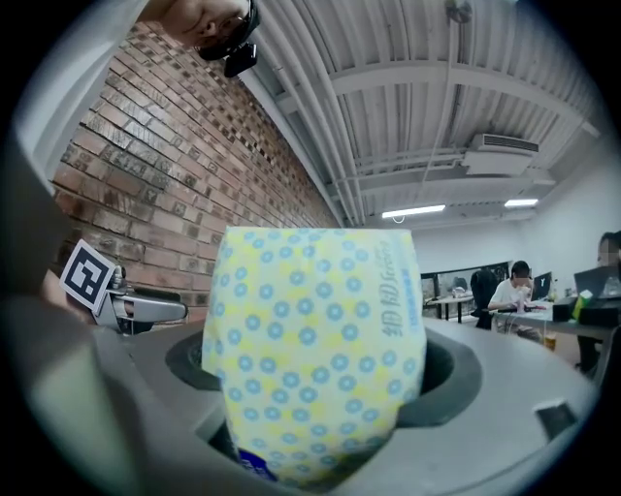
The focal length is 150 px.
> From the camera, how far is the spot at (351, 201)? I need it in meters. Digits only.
2.41
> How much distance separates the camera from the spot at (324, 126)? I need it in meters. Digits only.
1.16
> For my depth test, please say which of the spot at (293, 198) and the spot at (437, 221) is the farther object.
spot at (437, 221)
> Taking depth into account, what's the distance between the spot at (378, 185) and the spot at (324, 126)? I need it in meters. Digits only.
1.51
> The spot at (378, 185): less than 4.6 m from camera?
Yes.
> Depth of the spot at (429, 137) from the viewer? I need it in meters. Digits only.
1.38
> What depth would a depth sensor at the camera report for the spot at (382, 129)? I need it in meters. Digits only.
1.49
